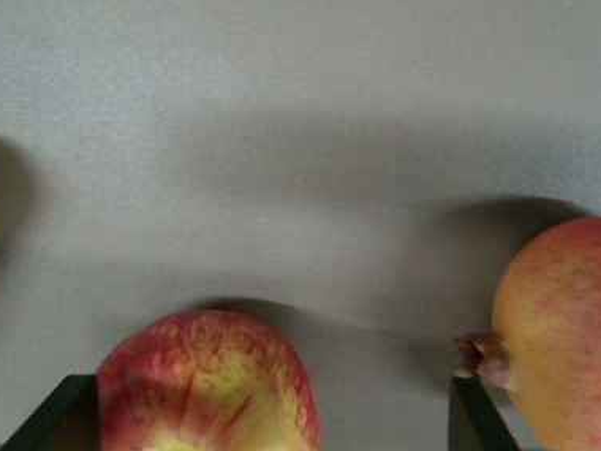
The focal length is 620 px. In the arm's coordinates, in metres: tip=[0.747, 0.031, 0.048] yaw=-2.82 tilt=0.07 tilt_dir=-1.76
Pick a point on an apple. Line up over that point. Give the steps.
Apple: at (195, 450)
Going straight down, the gripper lands at: (273, 412)
Gap right in the picture ≈ -0.019 m
Gap up in the picture ≈ -0.004 m
Picture right, in the arm's axes = (cos(yaw), sin(yaw)) = (cos(-2.82), sin(-2.82)) = (-0.949, -0.316)
Picture up, in the arm's axes = (-sin(yaw), cos(yaw)) = (0.316, -0.949)
Move = gap right × picture right + gap up × picture up = -0.019 × (-0.949, -0.316) + (-0.004) × (0.316, -0.949) = (0.017, 0.010) m
Target = tip + move = (0.747, 0.031) + (0.017, 0.010) = (0.764, 0.041) m
Distance to move = √(0.017² + 0.010²) = 0.01972 m
Lined up before moving (within 0.02 m)? 0.01972 < 0.02, so yes
